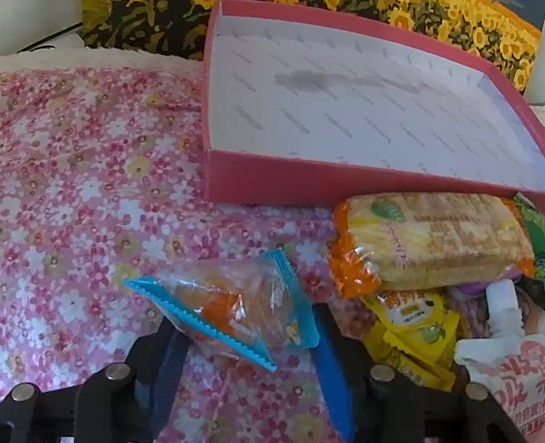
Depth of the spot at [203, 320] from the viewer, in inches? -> 4
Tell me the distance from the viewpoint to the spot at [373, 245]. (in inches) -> 4
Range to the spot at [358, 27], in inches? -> 9
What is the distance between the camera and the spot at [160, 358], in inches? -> 3
